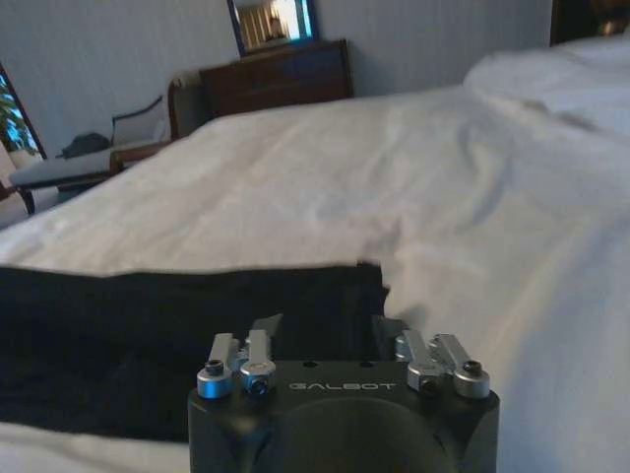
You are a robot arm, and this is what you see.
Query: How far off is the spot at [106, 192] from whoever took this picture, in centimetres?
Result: 85.0 centimetres
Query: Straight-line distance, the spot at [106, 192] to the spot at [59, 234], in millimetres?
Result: 237 millimetres
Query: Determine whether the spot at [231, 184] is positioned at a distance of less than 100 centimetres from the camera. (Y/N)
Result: Y
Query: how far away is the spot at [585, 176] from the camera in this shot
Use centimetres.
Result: 49.3 centimetres
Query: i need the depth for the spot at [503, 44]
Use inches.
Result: 120.4 inches
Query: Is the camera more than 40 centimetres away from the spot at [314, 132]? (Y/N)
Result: Y
